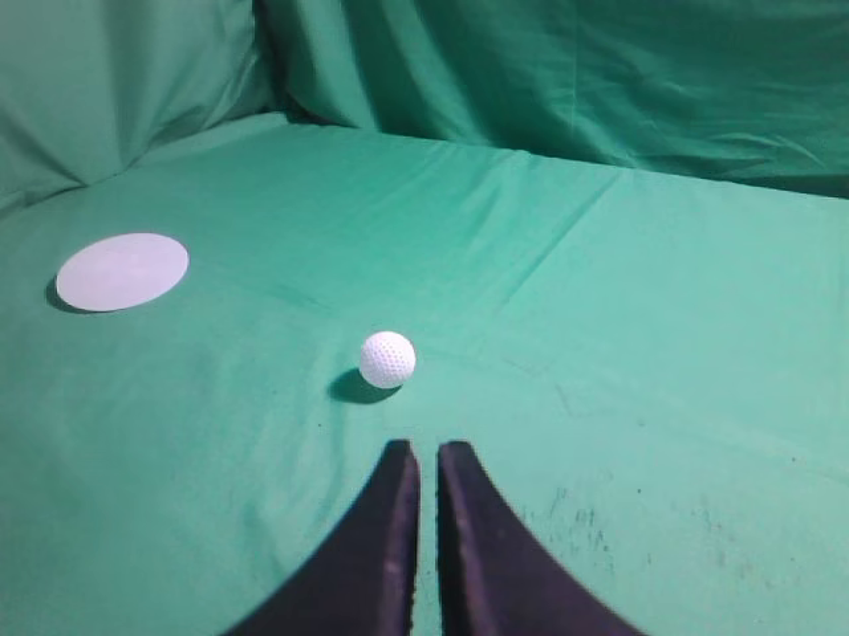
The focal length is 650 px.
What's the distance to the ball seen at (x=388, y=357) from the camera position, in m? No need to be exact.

About 0.45 m.

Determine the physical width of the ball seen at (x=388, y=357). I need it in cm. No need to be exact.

About 4 cm.

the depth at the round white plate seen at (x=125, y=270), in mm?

About 643 mm.

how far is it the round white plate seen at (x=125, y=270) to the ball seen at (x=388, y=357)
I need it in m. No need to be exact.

About 0.34 m.

